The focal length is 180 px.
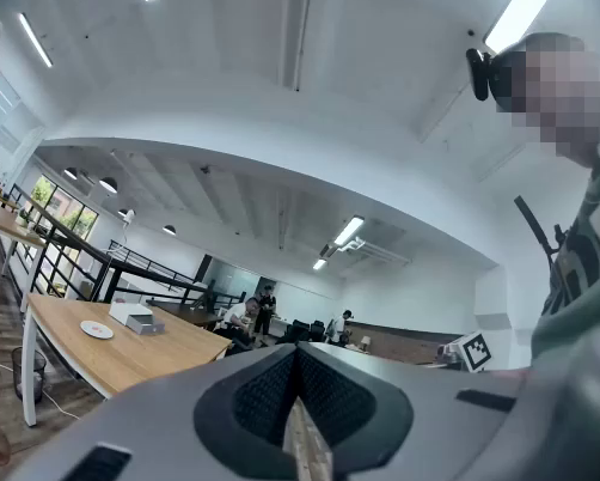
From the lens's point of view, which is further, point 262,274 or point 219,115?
point 262,274

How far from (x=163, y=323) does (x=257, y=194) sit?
12.941 ft

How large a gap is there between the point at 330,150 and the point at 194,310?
2434mm

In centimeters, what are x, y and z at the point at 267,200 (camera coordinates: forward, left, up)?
(456.4, 84.4, 104.4)

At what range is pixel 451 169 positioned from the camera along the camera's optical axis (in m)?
1.66

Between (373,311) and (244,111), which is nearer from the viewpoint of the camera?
(244,111)

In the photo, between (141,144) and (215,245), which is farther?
(215,245)

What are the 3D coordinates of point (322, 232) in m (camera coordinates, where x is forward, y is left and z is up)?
(4.946, -0.610, 0.216)

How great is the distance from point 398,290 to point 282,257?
3702 mm

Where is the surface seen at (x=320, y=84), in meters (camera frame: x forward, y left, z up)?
(1.699, -0.253, 1.775)

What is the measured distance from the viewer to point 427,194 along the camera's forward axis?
1.47 m

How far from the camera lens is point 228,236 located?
237.91 inches

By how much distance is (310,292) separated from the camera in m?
5.74

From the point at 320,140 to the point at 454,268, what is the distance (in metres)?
2.72

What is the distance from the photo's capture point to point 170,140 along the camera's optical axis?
4.507 ft

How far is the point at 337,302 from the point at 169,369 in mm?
5714

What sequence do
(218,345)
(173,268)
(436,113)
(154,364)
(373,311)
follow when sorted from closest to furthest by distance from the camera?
1. (154,364)
2. (218,345)
3. (436,113)
4. (373,311)
5. (173,268)

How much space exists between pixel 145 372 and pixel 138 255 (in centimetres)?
742.5

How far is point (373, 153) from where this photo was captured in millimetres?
1531

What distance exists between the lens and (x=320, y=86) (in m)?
1.72

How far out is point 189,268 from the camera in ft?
18.11

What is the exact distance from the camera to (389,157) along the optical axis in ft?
5.07

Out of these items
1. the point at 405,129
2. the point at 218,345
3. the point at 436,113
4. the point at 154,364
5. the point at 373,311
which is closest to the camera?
the point at 154,364
